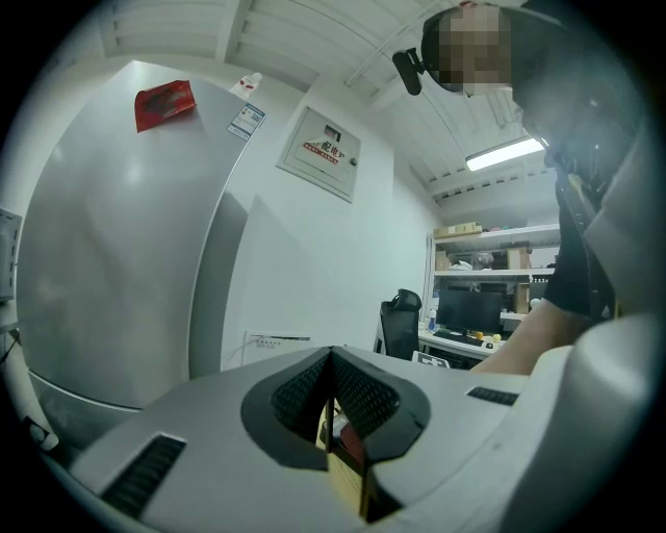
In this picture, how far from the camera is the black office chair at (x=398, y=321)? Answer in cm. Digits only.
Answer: 111.8
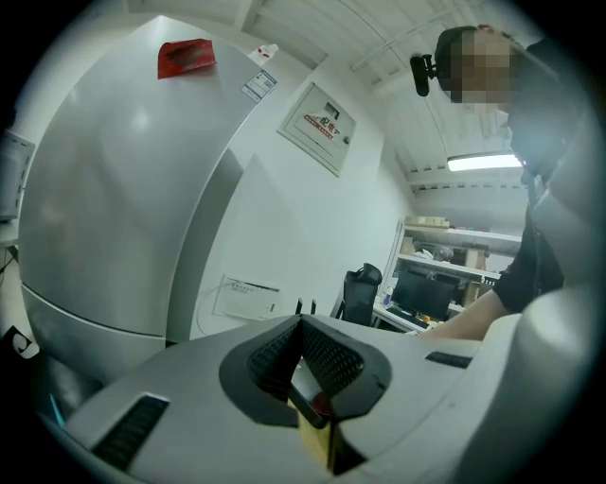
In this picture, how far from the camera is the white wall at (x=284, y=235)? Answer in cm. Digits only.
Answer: 75.5
